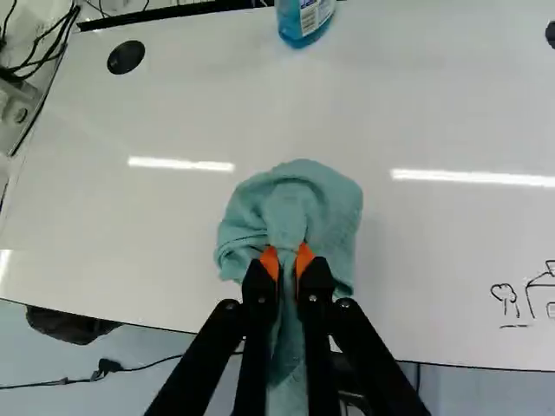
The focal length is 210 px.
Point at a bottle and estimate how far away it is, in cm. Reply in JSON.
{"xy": [303, 19], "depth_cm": 32.2}
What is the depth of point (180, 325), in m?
0.291
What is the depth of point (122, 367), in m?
1.045
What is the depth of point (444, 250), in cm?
27.2
